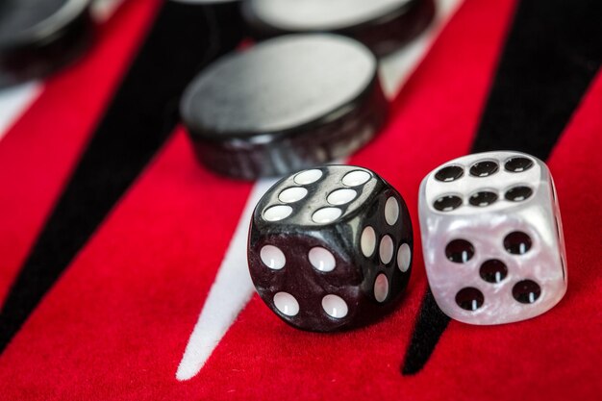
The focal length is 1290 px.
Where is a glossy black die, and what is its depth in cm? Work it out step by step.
Position in the image: (331, 248)
Edges: (277, 313), (385, 183)
Apparent size = √((385 - 277)² + (313 - 183)²) = 169 px
Physical size ≈ 1.7 cm
Distance from the camera = focal length × physical size / apparent size = 1290 × 1.7 / 169 = 13.0 cm
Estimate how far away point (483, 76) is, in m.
0.186
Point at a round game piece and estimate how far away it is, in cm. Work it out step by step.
Position in the image: (285, 105)
Edges: (188, 130), (379, 82)
Apparent size = √((379 - 188)² + (130 - 82)²) = 197 px
Physical size ≈ 2.6 cm
Distance from the camera = focal length × physical size / apparent size = 1290 × 2.6 / 197 = 17.0 cm
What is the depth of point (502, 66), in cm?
18.8
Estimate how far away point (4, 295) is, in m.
0.160
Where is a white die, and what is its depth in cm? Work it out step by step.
Position in the image: (492, 238)
Edges: (479, 154), (506, 321)
Apparent size = √((506 - 479)² + (321 - 154)²) = 169 px
Physical size ≈ 1.6 cm
Distance from the camera = focal length × physical size / apparent size = 1290 × 1.6 / 169 = 12.2 cm
